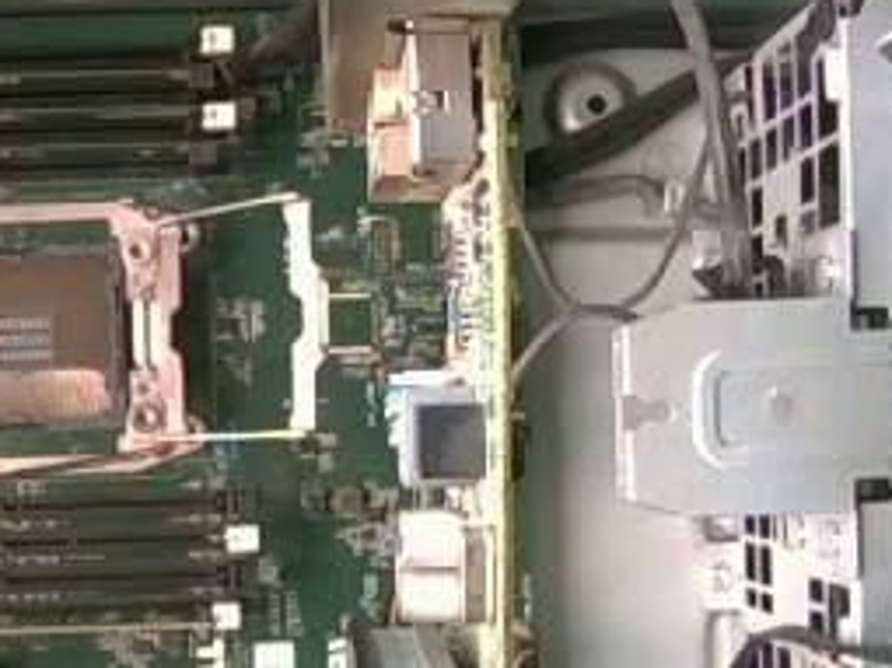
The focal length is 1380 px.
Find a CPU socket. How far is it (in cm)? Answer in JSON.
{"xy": [19, 347], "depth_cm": 38.7}
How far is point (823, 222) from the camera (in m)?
0.331
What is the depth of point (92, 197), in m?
0.389
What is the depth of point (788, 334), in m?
0.313
